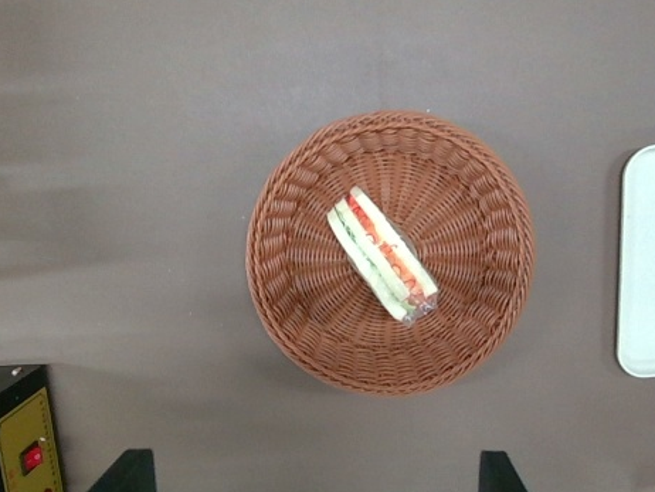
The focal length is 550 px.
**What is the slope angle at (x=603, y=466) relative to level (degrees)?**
0

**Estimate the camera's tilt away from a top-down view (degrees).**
8

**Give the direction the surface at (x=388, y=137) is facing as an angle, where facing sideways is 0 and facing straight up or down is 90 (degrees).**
25

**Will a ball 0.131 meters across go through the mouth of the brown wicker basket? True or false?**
True.

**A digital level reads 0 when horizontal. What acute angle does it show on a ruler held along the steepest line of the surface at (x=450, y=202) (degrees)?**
0

